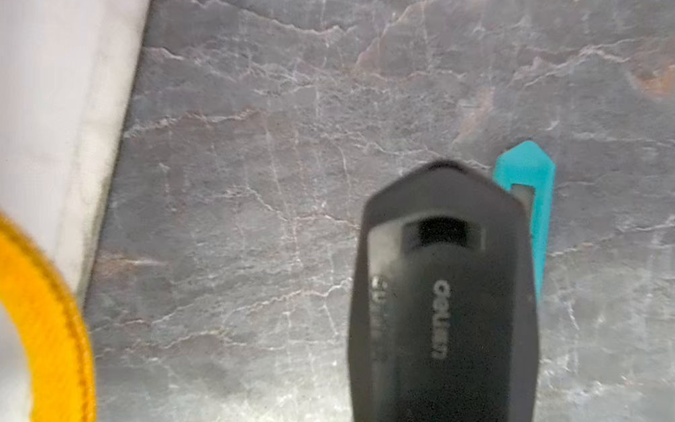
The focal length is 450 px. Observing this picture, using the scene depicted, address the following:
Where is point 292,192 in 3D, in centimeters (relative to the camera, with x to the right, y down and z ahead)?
(-1.6, -0.6, 19.4)

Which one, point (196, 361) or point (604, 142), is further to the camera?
point (196, 361)

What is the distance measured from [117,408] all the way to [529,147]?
7.77 inches

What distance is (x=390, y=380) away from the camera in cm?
7.6

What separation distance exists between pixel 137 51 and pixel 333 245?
0.10 metres

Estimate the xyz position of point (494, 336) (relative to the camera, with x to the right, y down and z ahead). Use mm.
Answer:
(27, 20, 71)

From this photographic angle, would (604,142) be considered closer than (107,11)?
Yes

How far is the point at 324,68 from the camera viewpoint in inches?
7.58

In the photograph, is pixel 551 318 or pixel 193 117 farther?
pixel 193 117

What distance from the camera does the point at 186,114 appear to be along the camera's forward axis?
0.664 feet

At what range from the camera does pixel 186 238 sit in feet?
0.66

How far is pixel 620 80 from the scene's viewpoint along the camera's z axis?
169mm

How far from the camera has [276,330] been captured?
19.4 centimetres

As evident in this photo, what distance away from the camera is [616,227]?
16.8cm

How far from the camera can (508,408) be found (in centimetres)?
7.3

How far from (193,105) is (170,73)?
1.5 centimetres

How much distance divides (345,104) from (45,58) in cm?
11.5

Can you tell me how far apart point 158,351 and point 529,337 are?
0.559 ft

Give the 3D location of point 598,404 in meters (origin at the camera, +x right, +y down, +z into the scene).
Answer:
(0.111, 0.076, 0.168)

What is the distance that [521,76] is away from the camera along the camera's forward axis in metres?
0.18

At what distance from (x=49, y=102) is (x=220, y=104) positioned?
0.209ft
